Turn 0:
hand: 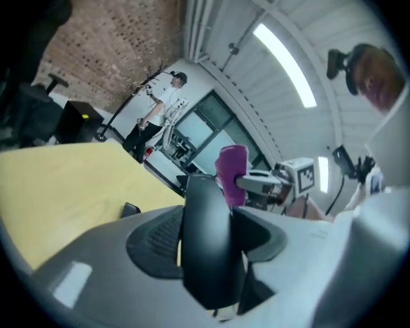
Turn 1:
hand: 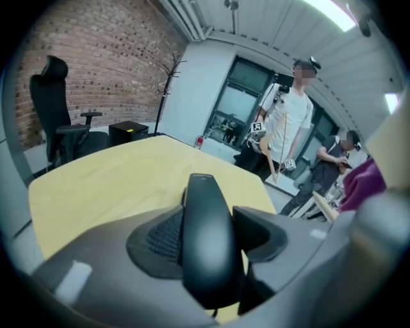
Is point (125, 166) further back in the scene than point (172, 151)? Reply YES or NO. NO
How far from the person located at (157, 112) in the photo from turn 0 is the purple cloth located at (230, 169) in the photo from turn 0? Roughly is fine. Somewhere around 1.3 metres.
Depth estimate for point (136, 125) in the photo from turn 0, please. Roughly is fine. Approximately 1.2 metres.
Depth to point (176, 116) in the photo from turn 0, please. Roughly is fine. Depth: 1.3 metres.
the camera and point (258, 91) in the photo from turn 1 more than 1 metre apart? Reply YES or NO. YES
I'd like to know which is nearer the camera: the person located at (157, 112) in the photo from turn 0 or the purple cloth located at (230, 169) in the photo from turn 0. Closer: the purple cloth
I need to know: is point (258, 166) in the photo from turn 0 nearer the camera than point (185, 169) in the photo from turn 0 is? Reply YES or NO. NO
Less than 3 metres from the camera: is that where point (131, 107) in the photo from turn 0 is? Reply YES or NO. YES
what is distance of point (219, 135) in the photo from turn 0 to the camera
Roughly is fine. Maybe 2.6 metres.
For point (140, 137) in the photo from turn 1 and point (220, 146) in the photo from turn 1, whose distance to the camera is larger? Point (220, 146) in the photo from turn 1.
